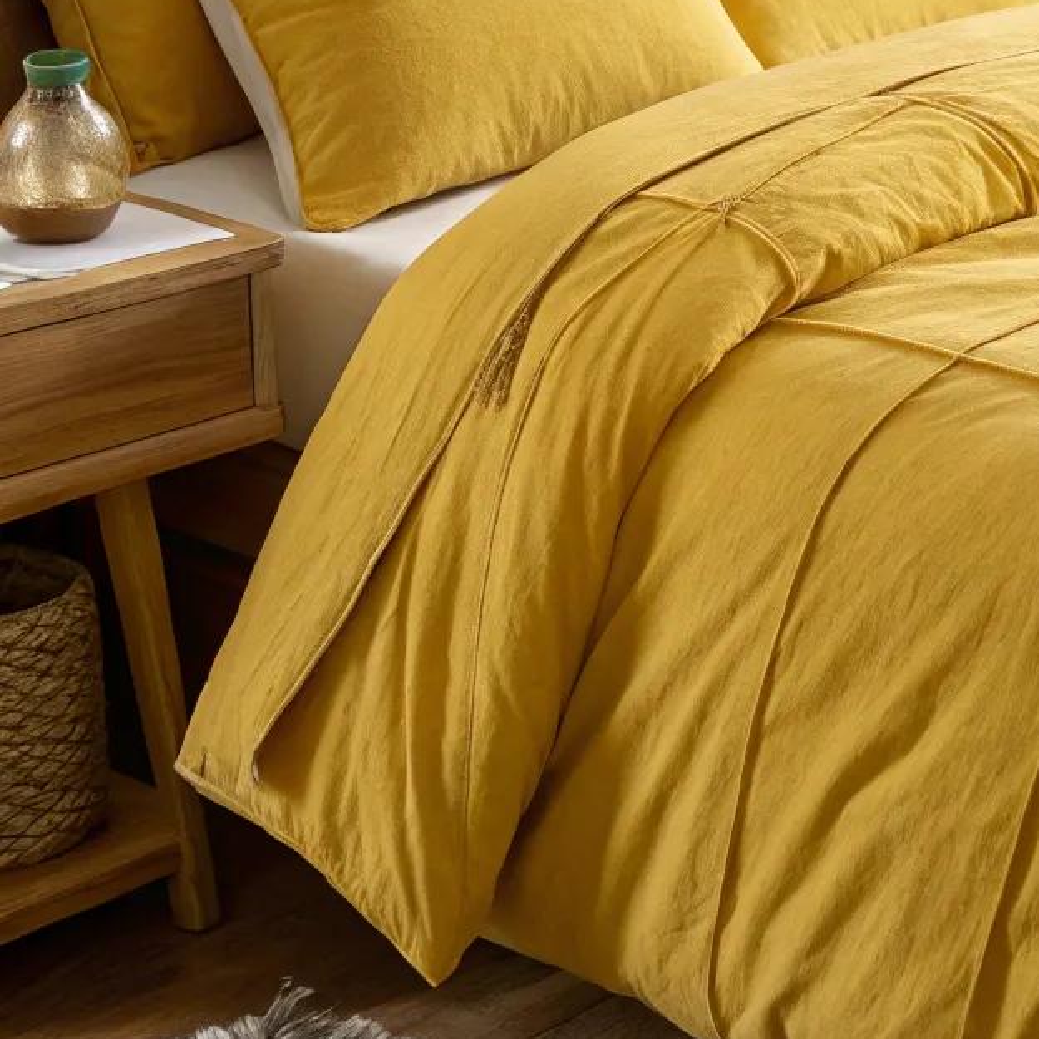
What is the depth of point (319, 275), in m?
2.641
